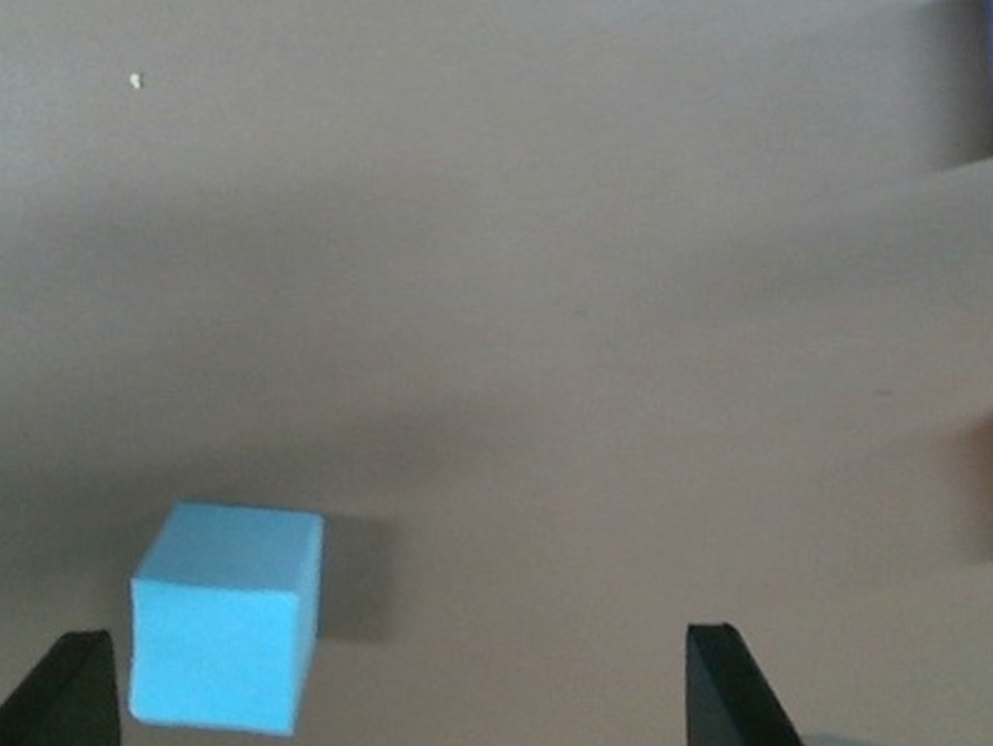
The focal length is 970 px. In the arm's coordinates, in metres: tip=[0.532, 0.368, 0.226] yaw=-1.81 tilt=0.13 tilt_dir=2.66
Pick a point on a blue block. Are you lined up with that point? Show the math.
Blue block: at (228, 577)
Where the gripper would land: (450, 309)
Gap right in the picture ≈ -0.076 m
Gap up in the picture ≈ -0.080 m
Picture right, in the arm's axes = (cos(yaw), sin(yaw)) = (cos(-1.81), sin(-1.81)) = (-0.237, -0.972)
Picture up, in the arm's axes = (-sin(yaw), cos(yaw)) = (0.972, -0.237)
Move = gap right × picture right + gap up × picture up = -0.076 × (-0.237, -0.972) + (-0.080) × (0.972, -0.237) = (-0.060, 0.093) m
Target = tip + move = (0.532, 0.368) + (-0.060, 0.093) = (0.472, 0.461) m
Length of the move = √((-0.060)² + 0.093²) = 0.111 m
Lined up (within 0.02 m)? 0.111 ≥ 0.02, so no
